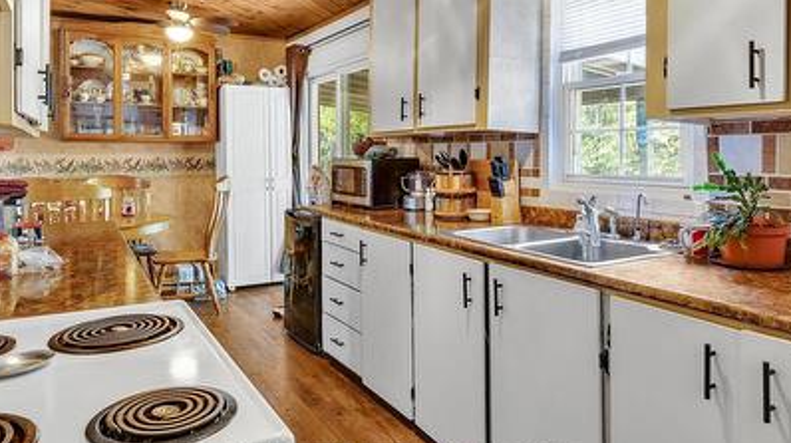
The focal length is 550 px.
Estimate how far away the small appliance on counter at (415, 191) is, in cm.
330.5
